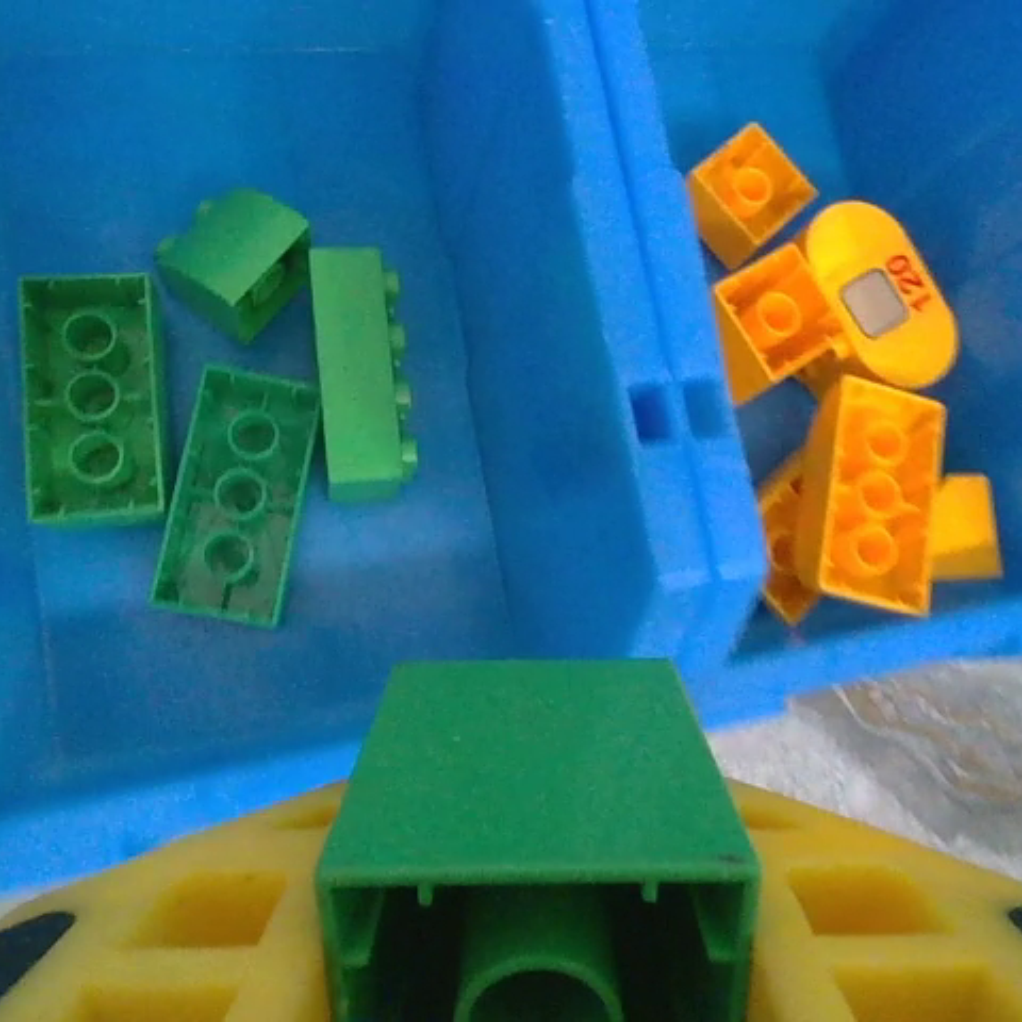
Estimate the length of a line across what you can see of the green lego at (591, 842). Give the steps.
Physical size: about 3.2 cm
Opposite edges: (326, 842), (748, 842)
Size in pixels = 748 - 326 = 422 px
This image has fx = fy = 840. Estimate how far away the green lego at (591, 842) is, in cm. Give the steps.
Distance = focal length * physical size / size in pixels = 840 * 3.2 / 422 = 6.4 cm
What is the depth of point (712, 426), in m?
0.15
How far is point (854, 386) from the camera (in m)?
0.24
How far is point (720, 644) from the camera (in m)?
0.17
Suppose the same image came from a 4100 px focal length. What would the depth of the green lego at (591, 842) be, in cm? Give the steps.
Distance = focal length * physical size / size in pixels = 4100 * 3.2 / 422 = 31.1 cm
